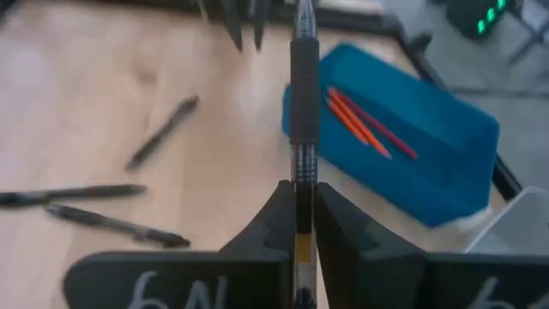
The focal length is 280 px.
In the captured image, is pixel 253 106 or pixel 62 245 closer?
pixel 62 245

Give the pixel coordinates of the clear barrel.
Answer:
[302, 185]

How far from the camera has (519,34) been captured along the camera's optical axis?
9.596ft

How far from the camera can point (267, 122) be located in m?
0.391

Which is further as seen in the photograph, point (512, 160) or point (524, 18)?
point (524, 18)

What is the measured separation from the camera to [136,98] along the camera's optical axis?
372mm

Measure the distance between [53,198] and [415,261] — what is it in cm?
33.1

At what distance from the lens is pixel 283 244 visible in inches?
2.39

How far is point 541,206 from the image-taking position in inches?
11.65

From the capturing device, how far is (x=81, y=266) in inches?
1.37

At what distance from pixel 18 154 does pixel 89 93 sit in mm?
109

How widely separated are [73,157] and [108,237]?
107 millimetres

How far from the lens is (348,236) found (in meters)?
0.065

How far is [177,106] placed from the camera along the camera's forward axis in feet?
1.238

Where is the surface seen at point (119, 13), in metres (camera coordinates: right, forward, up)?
(-0.270, 0.483, 0.245)

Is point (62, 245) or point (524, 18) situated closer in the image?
point (62, 245)

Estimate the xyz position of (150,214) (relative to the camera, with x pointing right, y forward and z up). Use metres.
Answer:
(-0.125, 0.281, -0.062)

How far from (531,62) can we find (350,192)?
358.0 cm
